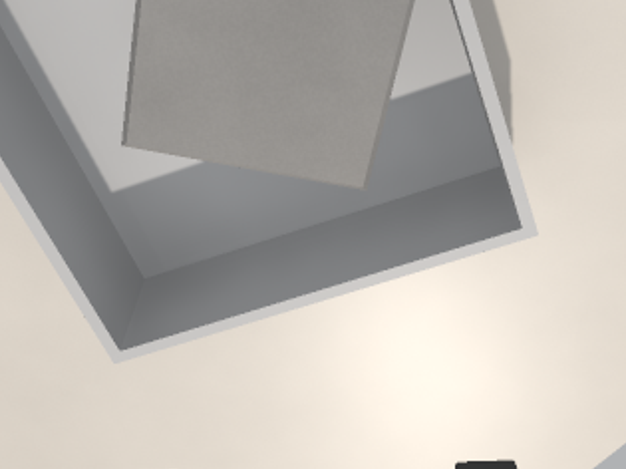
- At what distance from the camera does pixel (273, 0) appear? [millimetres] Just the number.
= 184
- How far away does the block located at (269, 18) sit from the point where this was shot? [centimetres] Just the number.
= 18.6
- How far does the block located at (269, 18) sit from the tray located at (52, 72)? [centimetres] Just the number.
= 9.3
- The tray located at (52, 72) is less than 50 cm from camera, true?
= yes
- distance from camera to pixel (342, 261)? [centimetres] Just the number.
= 25.3
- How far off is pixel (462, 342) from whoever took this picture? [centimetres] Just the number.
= 30.4
